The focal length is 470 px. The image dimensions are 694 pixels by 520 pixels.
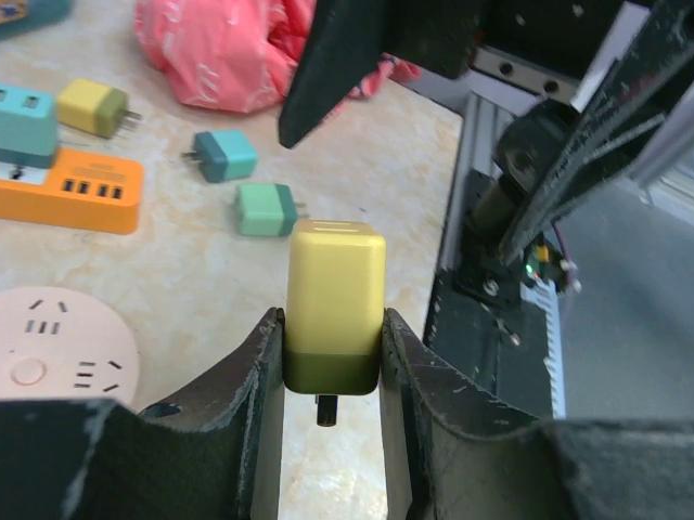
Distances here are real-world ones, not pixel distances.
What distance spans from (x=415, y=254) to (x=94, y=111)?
1.003 ft

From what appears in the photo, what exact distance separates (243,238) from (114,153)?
13.3 cm

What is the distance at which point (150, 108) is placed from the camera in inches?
17.27

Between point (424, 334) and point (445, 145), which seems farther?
point (445, 145)

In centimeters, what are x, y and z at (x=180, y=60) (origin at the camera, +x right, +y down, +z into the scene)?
(-15.1, -18.1, 41.8)

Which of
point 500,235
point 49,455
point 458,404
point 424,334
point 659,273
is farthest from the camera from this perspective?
point 659,273

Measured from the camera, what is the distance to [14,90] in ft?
0.94

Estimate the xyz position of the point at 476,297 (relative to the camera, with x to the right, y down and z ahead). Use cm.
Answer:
(11.9, 3.5, 43.6)

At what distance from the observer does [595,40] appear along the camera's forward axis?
180 mm

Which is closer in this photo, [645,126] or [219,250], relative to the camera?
[645,126]

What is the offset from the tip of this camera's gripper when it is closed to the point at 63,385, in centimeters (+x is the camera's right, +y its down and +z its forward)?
(-14.5, 4.7, 9.2)

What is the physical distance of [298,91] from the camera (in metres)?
0.17

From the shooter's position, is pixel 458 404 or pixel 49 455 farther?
pixel 458 404

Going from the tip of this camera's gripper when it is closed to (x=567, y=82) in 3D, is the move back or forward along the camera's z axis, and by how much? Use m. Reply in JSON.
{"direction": "forward", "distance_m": 0.041}

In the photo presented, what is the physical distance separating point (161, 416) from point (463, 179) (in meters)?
0.54

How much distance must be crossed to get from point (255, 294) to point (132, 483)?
32.5cm

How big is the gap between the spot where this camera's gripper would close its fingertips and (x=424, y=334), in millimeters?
263

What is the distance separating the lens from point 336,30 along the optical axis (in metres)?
0.17

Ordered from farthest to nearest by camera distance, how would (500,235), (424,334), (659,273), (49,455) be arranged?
(659,273)
(500,235)
(424,334)
(49,455)

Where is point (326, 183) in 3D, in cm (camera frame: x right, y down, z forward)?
(-2.0, -7.6, 46.8)

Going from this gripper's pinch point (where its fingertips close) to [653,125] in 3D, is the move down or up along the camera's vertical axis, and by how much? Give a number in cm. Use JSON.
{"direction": "up", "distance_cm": 6.6}

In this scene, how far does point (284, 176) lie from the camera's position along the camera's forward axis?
1.478 feet

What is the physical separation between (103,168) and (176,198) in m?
0.06

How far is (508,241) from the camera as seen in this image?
0.509 ft

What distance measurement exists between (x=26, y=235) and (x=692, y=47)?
0.37 meters

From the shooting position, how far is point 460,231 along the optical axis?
49.1cm

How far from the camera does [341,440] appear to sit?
0.31 metres
